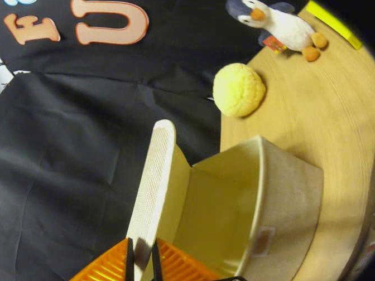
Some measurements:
Question: Check whether the distance from the camera to the round yellow ball at pixel (238, 90) exceeds 30 in. Return a boolean.
Answer: false

Question: How far from the camera would you say pixel (60, 273) is? Reply in plain English.
Answer: In camera coordinates, pixel (60, 273) has a depth of 17.5 in.

Question: Tell me how far into the scene pixel (236, 40) sits, measured from the camera. Reply in plain English.
Answer: Pixel (236, 40) appears at a camera distance of 24.0 in.

Question: For the log: distance between the round yellow ball at pixel (238, 90) and pixel (60, 273)? Reply in plain English.
Answer: The direct distance between the round yellow ball at pixel (238, 90) and pixel (60, 273) works out to 41.7 in.

Question: Pixel (279, 82): less than 40 in from camera? Return a boolean.
Answer: true

Question: So how far away from us is pixel (249, 109) in this picture? Reply in plain English.
Answer: The distance between the camera and pixel (249, 109) comes out to 19.6 in.

Question: Compute the depth of pixel (159, 38) in camera coordinates. Reply in plain English.
Answer: Pixel (159, 38) appears at a camera distance of 26.0 in.

Question: Which sits further from the lens, pixel (56, 219) or pixel (20, 132)? Reply in plain English.
Answer: Of pixel (20, 132) and pixel (56, 219), the one with the larger depth is pixel (20, 132).

